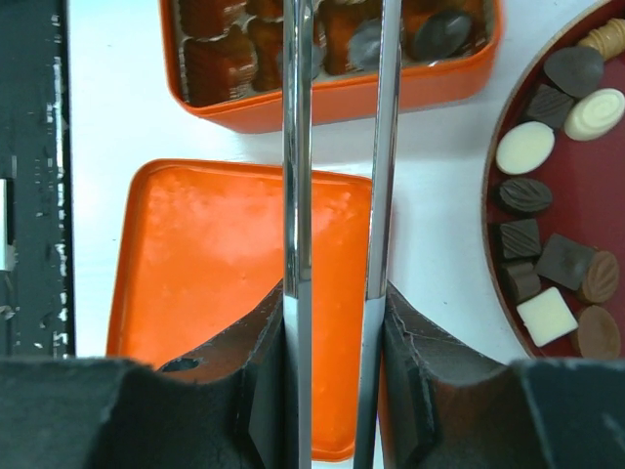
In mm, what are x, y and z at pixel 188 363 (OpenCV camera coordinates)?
(-22, 23, 76)

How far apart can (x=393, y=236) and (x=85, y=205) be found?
0.747 ft

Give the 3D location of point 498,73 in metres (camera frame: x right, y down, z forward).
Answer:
(0.126, -0.109, 0.277)

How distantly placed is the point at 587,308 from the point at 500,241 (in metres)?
0.063

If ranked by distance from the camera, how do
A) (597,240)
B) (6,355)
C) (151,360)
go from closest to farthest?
(597,240) → (151,360) → (6,355)

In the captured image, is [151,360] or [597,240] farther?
[151,360]

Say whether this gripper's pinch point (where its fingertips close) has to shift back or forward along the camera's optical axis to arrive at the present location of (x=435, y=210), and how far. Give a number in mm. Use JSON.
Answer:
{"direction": "forward", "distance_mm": 129}

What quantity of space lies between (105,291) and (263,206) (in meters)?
0.132

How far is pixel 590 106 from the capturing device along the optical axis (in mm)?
250

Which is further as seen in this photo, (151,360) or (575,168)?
(151,360)

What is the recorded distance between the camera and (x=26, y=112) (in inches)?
13.23

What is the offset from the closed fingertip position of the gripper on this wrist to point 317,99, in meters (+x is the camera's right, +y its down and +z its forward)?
(-0.004, -0.096, 0.096)

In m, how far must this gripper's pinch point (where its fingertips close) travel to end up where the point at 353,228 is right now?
0.139

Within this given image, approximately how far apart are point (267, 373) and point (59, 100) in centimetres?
34.3

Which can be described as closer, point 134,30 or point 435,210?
point 435,210

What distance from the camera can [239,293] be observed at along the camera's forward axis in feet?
0.966

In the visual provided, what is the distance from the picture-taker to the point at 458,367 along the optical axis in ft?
0.230

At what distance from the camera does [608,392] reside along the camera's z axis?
3.1cm

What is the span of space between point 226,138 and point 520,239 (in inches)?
8.29

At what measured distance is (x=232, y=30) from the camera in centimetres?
28.8

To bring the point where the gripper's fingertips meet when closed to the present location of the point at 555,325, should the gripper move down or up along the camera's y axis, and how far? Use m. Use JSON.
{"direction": "down", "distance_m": 0.037}

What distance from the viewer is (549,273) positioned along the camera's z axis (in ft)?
0.802

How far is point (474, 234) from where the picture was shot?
0.273 meters

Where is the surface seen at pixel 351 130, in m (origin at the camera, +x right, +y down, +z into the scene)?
(0.027, -0.072, 0.292)

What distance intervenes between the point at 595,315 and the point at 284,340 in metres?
0.227

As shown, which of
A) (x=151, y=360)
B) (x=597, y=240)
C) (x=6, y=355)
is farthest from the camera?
(x=6, y=355)

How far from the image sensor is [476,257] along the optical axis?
272mm
